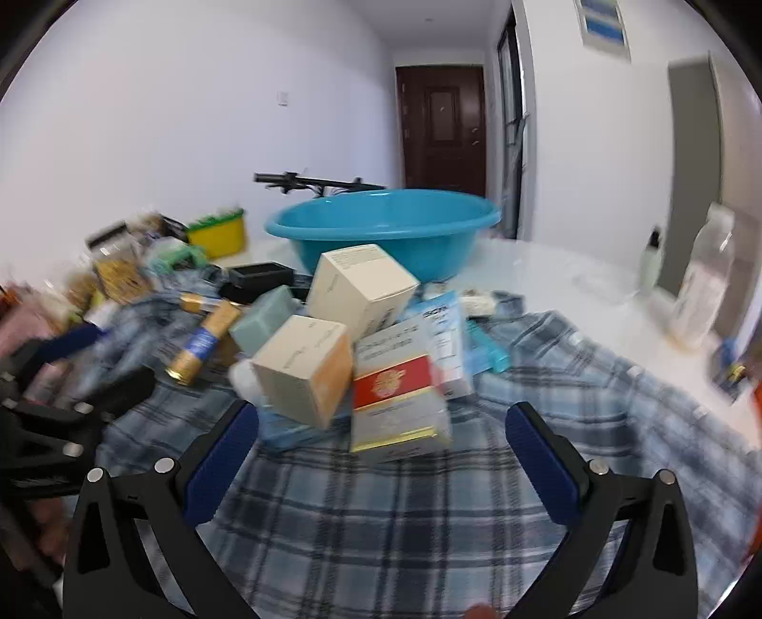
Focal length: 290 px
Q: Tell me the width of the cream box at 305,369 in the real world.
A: 6.1 centimeters.
